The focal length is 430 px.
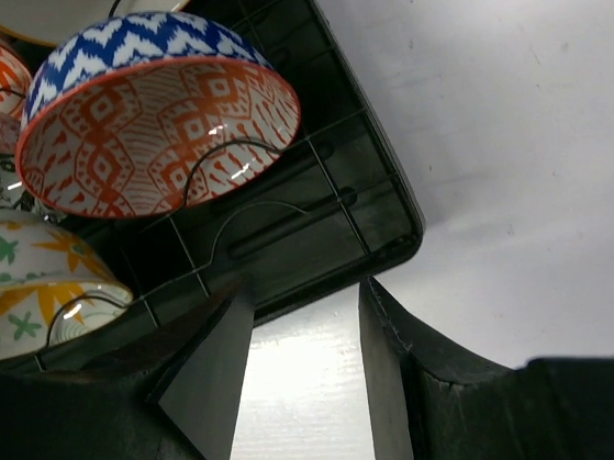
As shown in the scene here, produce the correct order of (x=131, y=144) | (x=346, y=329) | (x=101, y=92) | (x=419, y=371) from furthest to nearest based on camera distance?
(x=346, y=329), (x=131, y=144), (x=101, y=92), (x=419, y=371)

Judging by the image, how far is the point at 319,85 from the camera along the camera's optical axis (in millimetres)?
232

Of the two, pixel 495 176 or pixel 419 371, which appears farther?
pixel 495 176

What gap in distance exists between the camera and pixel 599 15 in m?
0.232

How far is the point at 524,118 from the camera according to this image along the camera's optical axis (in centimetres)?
24.4

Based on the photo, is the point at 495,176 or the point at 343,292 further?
the point at 343,292

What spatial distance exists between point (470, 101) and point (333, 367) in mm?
185

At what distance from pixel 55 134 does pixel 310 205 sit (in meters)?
0.126

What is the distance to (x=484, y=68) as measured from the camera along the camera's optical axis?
0.248 metres

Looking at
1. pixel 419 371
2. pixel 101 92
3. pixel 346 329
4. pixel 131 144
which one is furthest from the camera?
pixel 346 329

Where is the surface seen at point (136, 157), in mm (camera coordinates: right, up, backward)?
(-88, 37, -225)

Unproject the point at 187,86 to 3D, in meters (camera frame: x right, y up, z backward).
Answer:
(-0.059, 0.071, -0.214)

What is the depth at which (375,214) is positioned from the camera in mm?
232

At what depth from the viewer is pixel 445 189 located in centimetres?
25.8

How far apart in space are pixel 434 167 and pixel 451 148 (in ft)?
0.049

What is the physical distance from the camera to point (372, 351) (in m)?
0.109

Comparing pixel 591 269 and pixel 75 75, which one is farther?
pixel 591 269

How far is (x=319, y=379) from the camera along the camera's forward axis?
0.926ft

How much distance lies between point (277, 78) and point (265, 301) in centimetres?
13.4

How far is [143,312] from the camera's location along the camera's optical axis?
0.886ft

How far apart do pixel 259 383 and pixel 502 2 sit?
0.922ft

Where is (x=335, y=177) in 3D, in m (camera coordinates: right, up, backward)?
(0.016, 0.029, -0.237)

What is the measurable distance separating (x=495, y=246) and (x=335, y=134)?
115 mm
